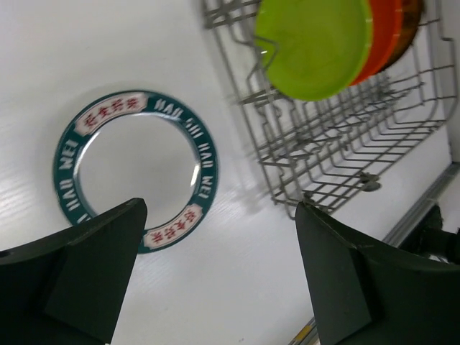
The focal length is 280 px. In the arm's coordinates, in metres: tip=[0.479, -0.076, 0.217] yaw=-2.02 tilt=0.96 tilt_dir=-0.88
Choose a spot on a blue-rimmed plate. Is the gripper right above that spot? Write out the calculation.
Blue-rimmed plate: at (205, 154)
Where the gripper would land: (136, 183)
Offset right in the image ≈ 0.082 m
Offset up in the image ≈ 0.034 m
Image right, in the arm's axes = (cos(yaw), sin(yaw)) = (cos(-2.02), sin(-2.02)) = (-0.434, -0.901)
Image up, in the arm's axes = (-sin(yaw), cos(yaw)) = (0.901, -0.434)
Move = offset right · image right + offset up · image up = 0.082 · (-0.434, -0.901) + 0.034 · (0.901, -0.434) = (-0.005, -0.089) m
Target = tip + move = (0.479, -0.076) + (-0.005, -0.089) = (0.474, -0.165) m
Length of the move = √((-0.005)² + (-0.089)²) = 0.089 m
Lined up (within 0.02 m)? 0.089 ≥ 0.02, so no
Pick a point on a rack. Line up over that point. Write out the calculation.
Rack: at (338, 144)
Where the gripper would land: (136, 183)
Offset right in the image ≈ 0.347 m
Offset up in the image ≈ 0.059 m
Image right, in the arm's axes = (cos(yaw), sin(yaw)) = (cos(-2.02), sin(-2.02)) = (-0.434, -0.901)
Image up, in the arm's axes = (-sin(yaw), cos(yaw)) = (0.901, -0.434)
Move = offset right · image right + offset up · image up = 0.347 · (-0.434, -0.901) + 0.059 · (0.901, -0.434) = (-0.097, -0.338) m
Target = tip + move = (0.479, -0.076) + (-0.097, -0.338) = (0.382, -0.414) m
Length of the move = √((-0.097)² + (-0.338)²) = 0.352 m
Already lined up (within 0.02 m)? 0.352 ≥ 0.02, so no
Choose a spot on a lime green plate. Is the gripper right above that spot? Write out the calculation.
Lime green plate: at (316, 43)
Where the gripper would land: (136, 183)
Offset right in the image ≈ 0.192 m
Offset up in the image ≈ 0.168 m
Image right, in the arm's axes = (cos(yaw), sin(yaw)) = (cos(-2.02), sin(-2.02)) = (-0.434, -0.901)
Image up, in the arm's axes = (-sin(yaw), cos(yaw)) = (0.901, -0.434)
Move = offset right · image right + offset up · image up = 0.192 · (-0.434, -0.901) + 0.168 · (0.901, -0.434) = (0.068, -0.246) m
Target = tip + move = (0.479, -0.076) + (0.068, -0.246) = (0.547, -0.322) m
Length of the move = √(0.068² + (-0.246)²) = 0.255 m
Lined up (within 0.02 m)? 0.255 ≥ 0.02, so no
